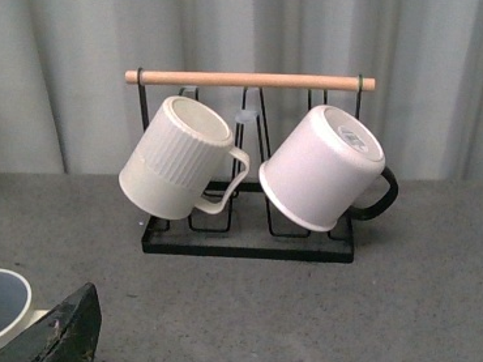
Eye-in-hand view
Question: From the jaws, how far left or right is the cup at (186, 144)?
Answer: left: 7.6 cm

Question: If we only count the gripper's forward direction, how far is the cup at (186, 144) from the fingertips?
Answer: 34.2 cm

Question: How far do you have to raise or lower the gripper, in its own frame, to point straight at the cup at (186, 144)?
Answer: down: 13.6 cm

